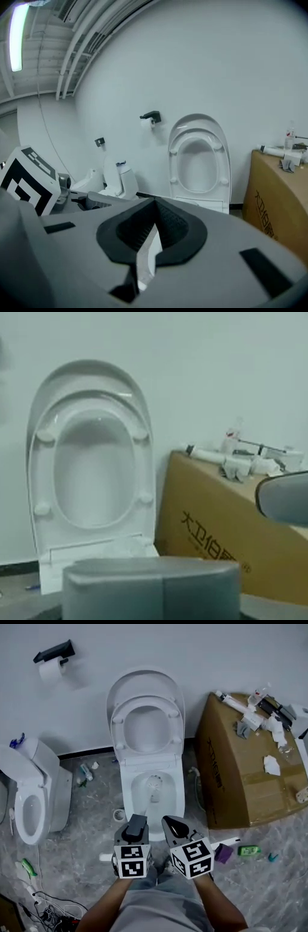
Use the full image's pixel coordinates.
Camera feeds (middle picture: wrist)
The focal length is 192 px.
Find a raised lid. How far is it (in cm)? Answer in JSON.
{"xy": [92, 452], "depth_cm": 55.9}
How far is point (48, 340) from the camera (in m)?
0.54
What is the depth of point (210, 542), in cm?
69.5
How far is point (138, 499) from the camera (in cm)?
59.1
